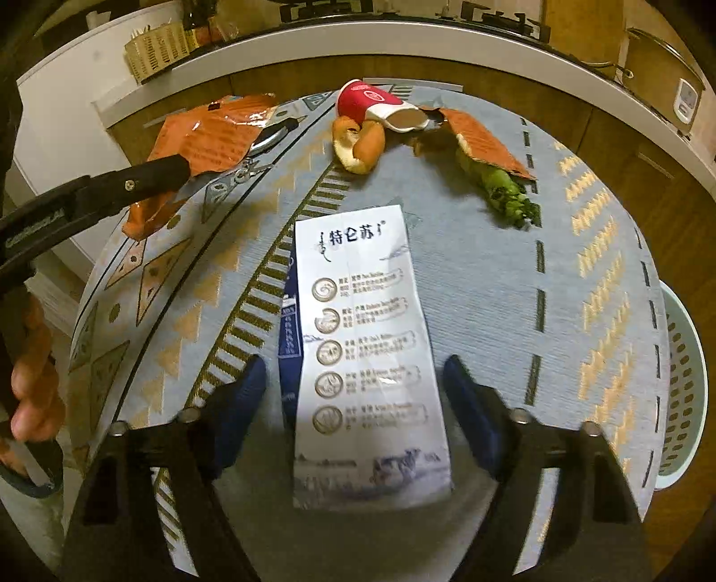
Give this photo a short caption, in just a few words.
Cluttered table in a kitchen

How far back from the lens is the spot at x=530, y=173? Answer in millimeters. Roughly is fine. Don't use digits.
One hundred ninety millimetres

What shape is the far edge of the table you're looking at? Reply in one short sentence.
The far edge of the table is curved.

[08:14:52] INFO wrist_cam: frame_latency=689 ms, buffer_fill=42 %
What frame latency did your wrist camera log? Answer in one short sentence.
The logged frame latency was 689 ms.

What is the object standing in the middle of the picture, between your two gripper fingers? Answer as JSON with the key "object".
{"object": "carton"}

